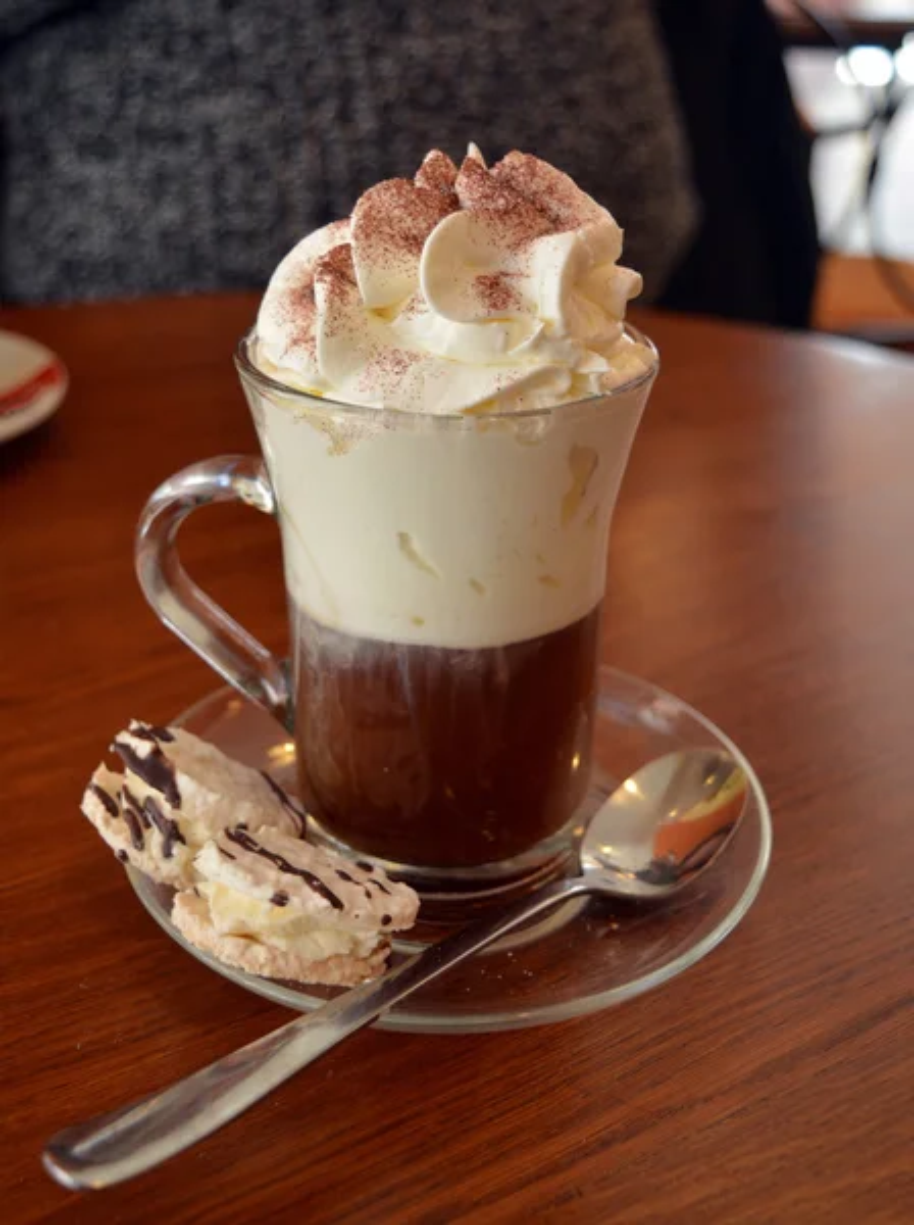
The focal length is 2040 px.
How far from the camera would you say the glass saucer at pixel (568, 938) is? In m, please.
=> 0.408 meters
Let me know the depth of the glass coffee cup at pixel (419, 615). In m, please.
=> 0.409 meters
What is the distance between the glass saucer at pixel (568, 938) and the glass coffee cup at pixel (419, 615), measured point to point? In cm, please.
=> 7.1 centimeters
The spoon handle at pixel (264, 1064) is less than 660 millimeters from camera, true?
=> Yes
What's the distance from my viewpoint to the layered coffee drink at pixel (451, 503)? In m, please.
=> 0.393 meters
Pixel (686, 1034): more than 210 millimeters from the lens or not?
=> Yes
